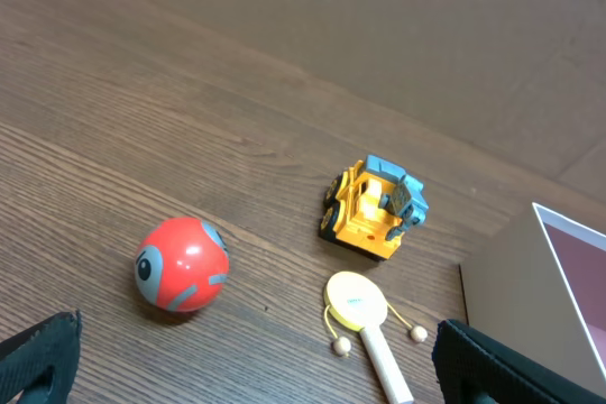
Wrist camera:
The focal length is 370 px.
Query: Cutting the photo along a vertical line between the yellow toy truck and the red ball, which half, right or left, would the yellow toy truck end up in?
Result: right
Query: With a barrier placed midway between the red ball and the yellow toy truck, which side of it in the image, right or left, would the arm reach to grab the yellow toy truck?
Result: right
